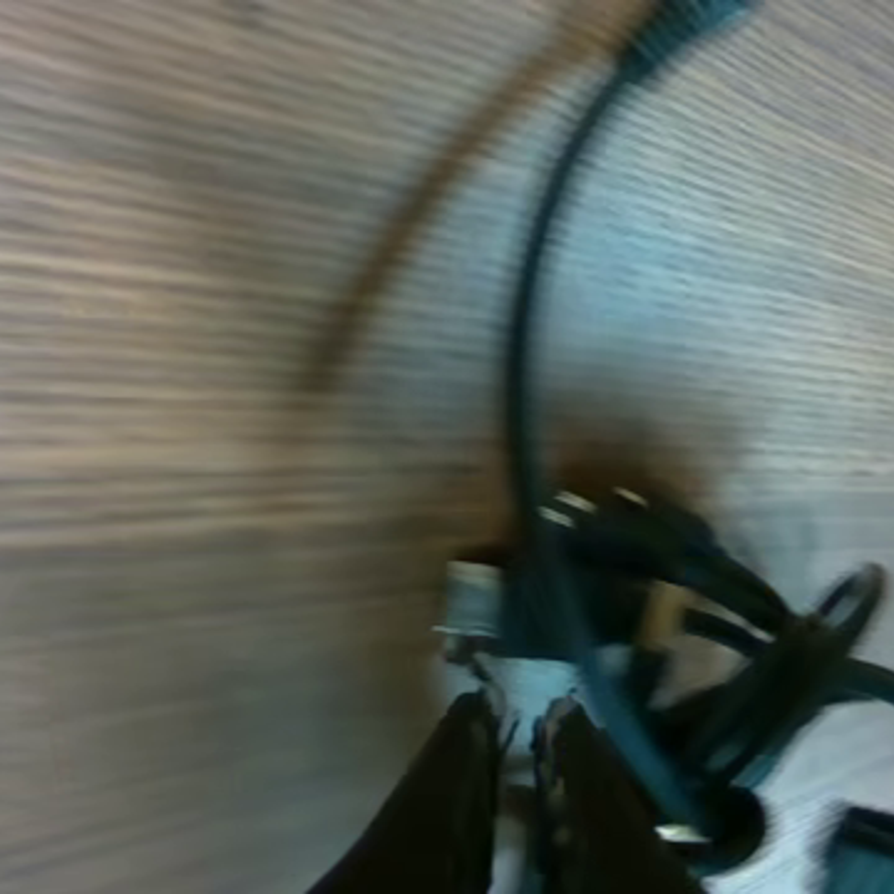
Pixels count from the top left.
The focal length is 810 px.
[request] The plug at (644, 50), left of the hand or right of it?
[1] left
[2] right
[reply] 2
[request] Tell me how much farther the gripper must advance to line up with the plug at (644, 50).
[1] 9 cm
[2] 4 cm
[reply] 1
